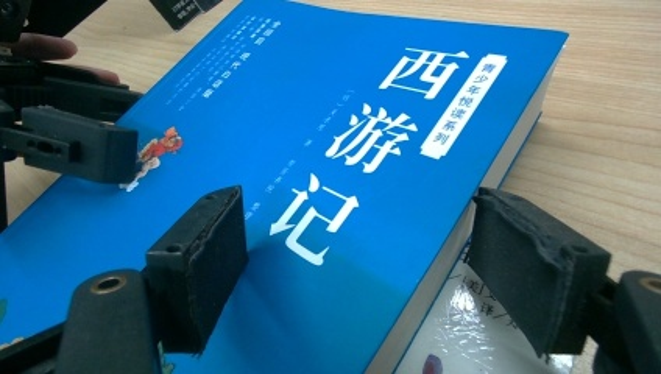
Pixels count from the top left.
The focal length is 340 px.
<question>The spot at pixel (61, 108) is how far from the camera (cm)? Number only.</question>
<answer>18.8</answer>
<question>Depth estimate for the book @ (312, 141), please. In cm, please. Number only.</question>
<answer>10.5</answer>
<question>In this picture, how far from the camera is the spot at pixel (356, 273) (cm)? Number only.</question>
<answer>7.7</answer>
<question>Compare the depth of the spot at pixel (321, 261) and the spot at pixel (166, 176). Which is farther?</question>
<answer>spot at pixel (166, 176)</answer>
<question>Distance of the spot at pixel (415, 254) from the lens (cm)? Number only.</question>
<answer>7.6</answer>
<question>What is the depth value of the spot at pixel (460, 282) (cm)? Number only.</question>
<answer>11.0</answer>
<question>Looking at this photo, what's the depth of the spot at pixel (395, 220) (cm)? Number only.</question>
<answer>8.2</answer>
